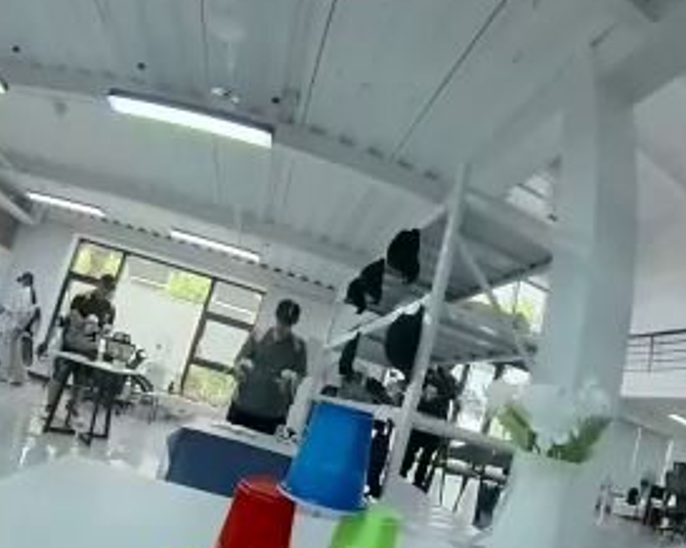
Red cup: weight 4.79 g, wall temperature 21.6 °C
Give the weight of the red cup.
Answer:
4.79 g
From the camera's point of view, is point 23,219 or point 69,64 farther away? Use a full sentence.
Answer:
When point 69,64 and point 23,219 are compared by camera distance, the farther is point 23,219.
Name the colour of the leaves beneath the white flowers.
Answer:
Green
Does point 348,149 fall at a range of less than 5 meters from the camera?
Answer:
yes
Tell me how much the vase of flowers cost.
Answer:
Can't tell from the photo
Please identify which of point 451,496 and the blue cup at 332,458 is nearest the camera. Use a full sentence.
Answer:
In the comparison between point 451,496 and the blue cup at 332,458, the closer to the camera is the blue cup at 332,458.
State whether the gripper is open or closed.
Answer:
Can't tell; no gripper is visible
